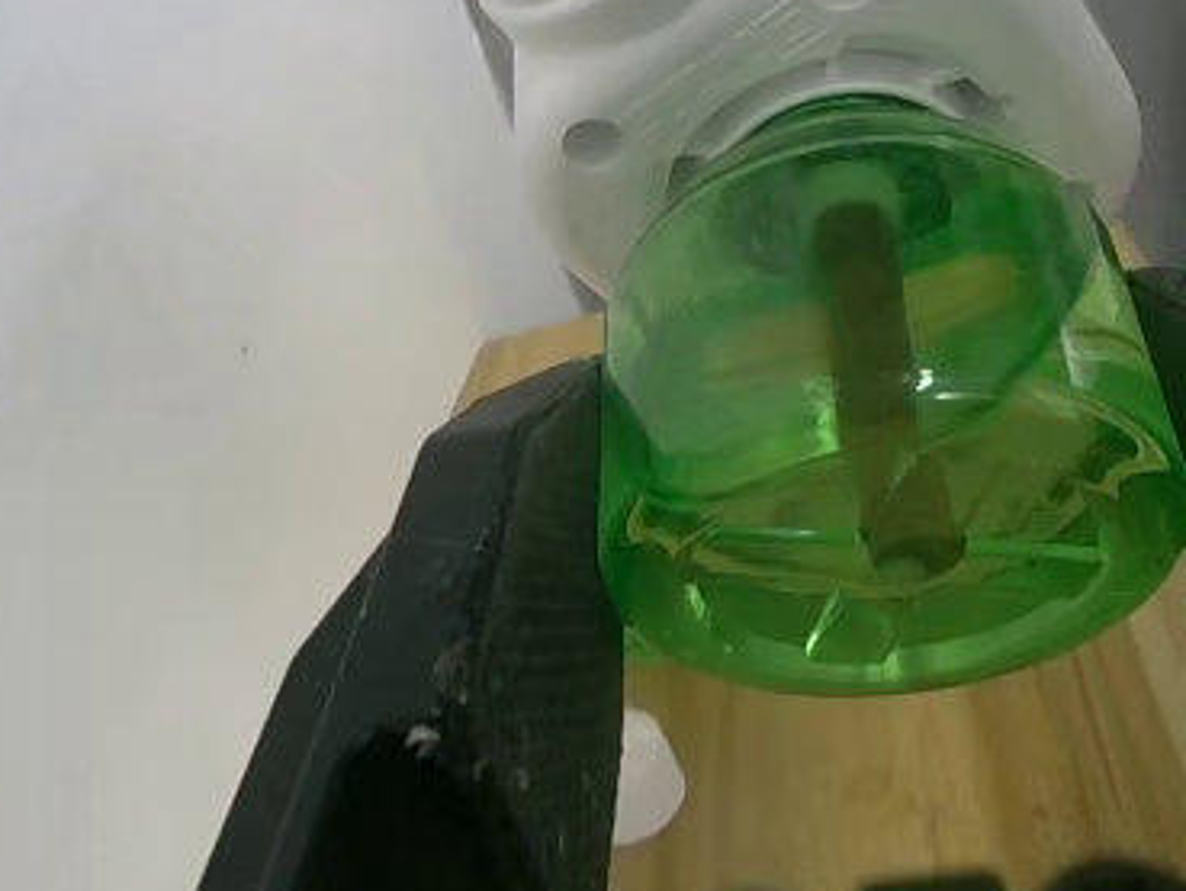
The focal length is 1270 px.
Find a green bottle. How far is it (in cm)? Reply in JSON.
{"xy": [891, 458], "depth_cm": 8.5}
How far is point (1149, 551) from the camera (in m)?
0.093
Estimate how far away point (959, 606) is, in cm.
9.5
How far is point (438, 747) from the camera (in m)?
0.062
